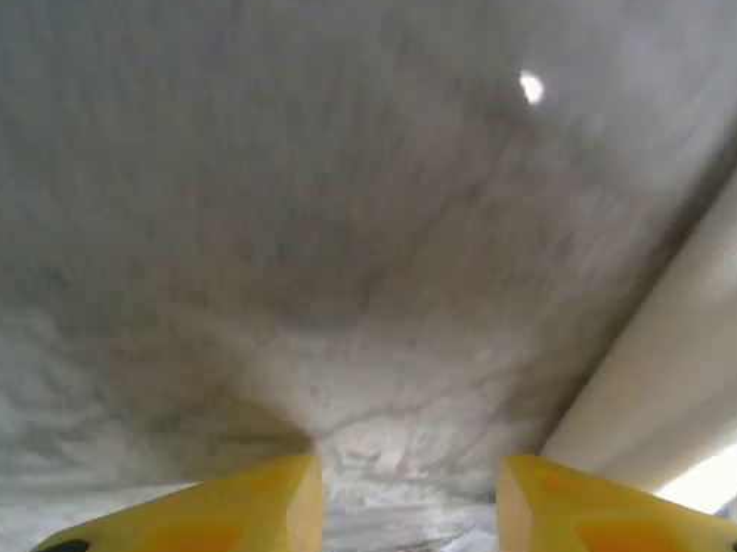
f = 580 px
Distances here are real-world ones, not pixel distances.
Say how far pixel column 353, row 439 is from pixel column 522, row 536. Roughly is fine.
=> Around 0.03 metres.
Which is closer to where the photo was taken from, pixel column 132, row 267 or pixel column 132, row 477?
=> Pixel column 132, row 267.
Is pixel column 353, row 439 out past 0.06 metres from the camera? Yes or no?
=> Yes.
Can you tell how far pixel column 522, row 536 is from the camera? Roughly is fine.
=> Around 0.07 metres.
Quick one: depth of pixel column 223, row 400? Roughly is fine.
=> Around 0.08 metres.
Give the depth of pixel column 197, row 425 relative to the camera. Roughly is fine.
=> Around 0.08 metres.
